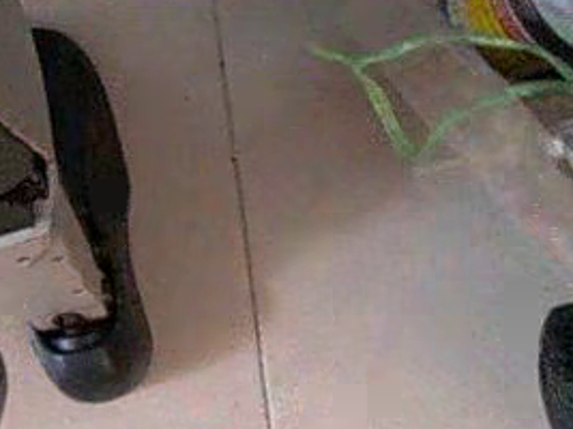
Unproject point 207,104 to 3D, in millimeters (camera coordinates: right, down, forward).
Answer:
(-52, -70, 566)

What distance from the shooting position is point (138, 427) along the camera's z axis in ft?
1.773

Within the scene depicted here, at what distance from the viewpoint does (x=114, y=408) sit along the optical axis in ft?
1.764

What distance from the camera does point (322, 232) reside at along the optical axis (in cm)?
57.1

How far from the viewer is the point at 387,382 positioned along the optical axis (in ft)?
1.862

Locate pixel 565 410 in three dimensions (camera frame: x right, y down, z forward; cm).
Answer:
(3.0, 2.2, 10.1)

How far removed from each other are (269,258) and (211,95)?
0.111m

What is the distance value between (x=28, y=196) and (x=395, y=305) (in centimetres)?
36.1

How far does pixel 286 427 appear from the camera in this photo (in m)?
0.562

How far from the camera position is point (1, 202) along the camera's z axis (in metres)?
0.242

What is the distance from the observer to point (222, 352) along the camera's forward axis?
21.94 inches

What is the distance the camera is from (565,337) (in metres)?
0.100

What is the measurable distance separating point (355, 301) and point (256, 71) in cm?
15.8

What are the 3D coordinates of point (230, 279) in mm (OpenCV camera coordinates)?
(-37, 42, 567)

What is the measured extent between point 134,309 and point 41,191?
0.249 m

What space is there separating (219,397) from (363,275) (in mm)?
120

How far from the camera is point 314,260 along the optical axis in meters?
0.570

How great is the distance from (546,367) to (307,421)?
0.473m
